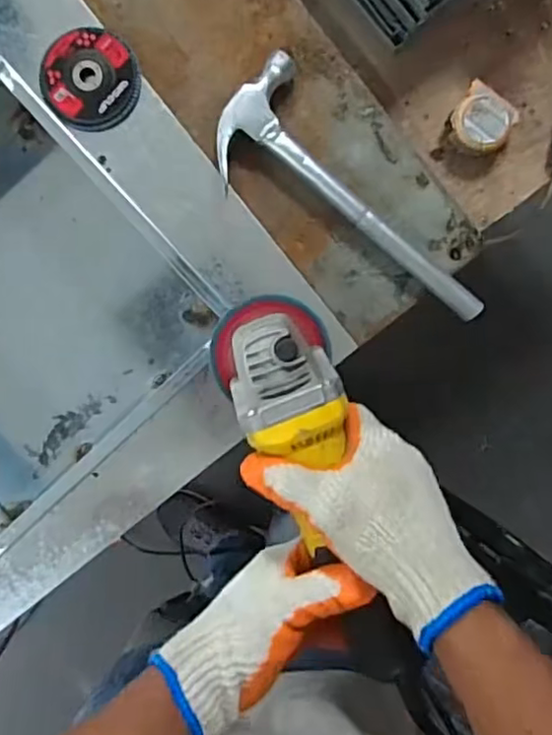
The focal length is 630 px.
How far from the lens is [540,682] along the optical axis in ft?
1.184

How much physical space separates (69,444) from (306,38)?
1.506ft

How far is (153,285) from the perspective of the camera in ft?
1.979

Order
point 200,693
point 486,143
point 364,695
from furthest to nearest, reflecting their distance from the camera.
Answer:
point 486,143 → point 364,695 → point 200,693

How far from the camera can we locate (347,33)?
61.9 cm

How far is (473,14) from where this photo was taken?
24.62 inches

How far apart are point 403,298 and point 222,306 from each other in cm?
20.0

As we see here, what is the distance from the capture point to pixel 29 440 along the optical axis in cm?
60.6

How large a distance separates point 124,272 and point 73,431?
0.538ft

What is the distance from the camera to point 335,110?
60.4 centimetres

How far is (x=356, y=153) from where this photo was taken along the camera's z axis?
611 millimetres

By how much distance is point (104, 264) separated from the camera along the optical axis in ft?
1.962

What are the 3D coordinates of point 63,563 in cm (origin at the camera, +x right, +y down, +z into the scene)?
(-21.2, 19.0, 62.1)

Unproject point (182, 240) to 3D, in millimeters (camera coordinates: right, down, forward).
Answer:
(-93, -126, 602)

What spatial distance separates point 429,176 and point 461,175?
4.2 centimetres

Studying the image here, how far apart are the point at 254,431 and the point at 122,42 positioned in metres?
0.410

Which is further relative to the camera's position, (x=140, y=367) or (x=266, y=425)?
(x=140, y=367)

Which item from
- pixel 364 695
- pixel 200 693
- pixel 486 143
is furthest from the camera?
pixel 486 143

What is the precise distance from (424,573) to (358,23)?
51.7cm

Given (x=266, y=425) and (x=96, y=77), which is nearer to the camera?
(x=266, y=425)

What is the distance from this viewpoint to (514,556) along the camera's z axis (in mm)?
907

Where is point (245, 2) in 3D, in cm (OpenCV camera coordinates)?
(-3.0, -35.8, 58.5)
